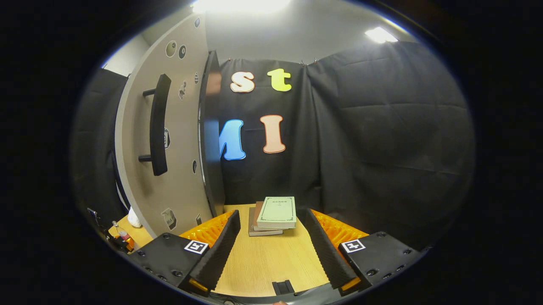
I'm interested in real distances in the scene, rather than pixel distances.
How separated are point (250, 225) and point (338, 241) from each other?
590 millimetres

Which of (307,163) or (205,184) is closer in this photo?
(205,184)

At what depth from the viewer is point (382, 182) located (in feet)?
1.811

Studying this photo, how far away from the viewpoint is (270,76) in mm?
826

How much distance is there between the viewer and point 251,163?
836mm

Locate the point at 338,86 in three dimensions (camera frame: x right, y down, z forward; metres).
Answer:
(0.435, -0.512, 0.701)

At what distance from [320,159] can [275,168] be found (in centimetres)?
32.5

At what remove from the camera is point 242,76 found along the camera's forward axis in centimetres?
80.4

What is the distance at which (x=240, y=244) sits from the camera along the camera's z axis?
43.5cm

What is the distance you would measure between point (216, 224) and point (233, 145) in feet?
2.447

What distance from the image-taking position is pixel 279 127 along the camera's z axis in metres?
0.853

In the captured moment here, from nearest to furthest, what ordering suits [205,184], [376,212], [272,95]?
[205,184] → [376,212] → [272,95]

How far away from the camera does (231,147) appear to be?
2.657ft

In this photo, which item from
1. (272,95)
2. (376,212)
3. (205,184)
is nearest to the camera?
(205,184)

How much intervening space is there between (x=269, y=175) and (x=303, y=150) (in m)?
0.291

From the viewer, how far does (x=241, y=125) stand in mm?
814

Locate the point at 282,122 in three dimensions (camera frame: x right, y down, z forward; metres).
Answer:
(0.066, -0.247, 0.855)

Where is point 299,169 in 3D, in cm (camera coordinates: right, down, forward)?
(18.1, 10.4, 88.7)

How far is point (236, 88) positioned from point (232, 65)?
265mm

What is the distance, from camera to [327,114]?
823mm

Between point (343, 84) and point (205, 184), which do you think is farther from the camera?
point (343, 84)

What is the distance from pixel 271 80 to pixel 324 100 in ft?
1.341

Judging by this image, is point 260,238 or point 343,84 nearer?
point 260,238
